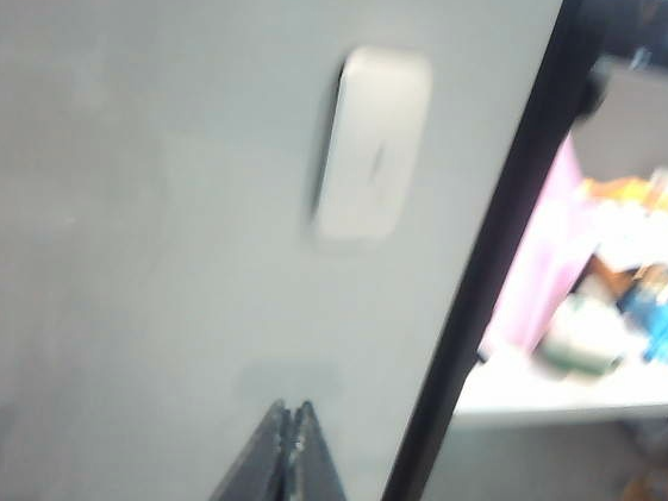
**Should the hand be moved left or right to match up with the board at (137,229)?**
left

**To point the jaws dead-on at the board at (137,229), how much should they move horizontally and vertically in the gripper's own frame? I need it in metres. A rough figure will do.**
0.14 metres to the left / 0.13 metres down

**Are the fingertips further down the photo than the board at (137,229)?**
yes

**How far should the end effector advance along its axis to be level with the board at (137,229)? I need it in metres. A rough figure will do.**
approx. 0.26 metres

